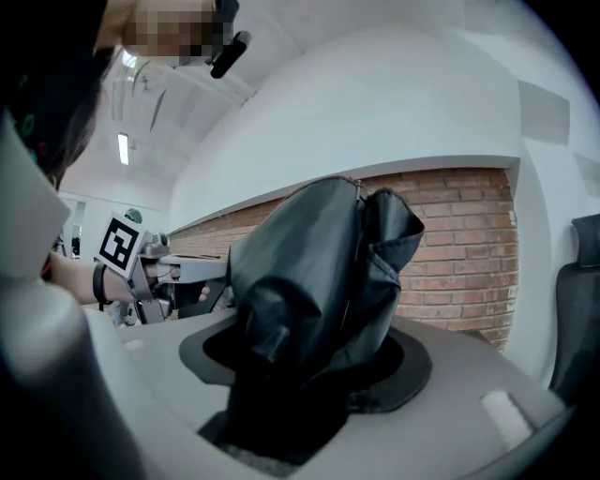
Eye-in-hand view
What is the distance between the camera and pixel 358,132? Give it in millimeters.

496

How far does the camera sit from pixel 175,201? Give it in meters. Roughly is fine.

2.33

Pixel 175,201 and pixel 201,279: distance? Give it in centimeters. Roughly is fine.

342

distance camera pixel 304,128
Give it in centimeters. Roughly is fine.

66

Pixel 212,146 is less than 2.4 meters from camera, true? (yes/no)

yes

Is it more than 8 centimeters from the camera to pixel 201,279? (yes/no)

yes

